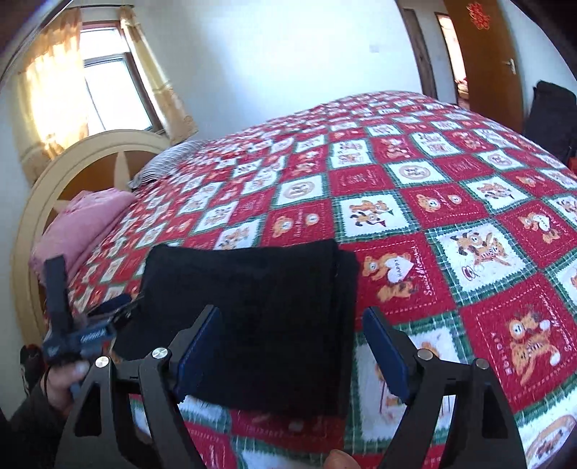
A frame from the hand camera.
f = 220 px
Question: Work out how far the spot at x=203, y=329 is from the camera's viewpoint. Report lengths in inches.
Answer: 3.4 inches.

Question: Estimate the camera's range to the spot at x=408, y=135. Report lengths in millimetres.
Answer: 419 millimetres.

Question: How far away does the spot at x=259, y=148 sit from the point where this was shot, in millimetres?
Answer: 698 millimetres.

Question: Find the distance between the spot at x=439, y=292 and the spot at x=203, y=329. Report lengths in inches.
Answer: 6.7 inches.

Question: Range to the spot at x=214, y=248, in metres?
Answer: 0.318 metres.

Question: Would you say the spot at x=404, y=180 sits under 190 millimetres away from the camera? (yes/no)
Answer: No.

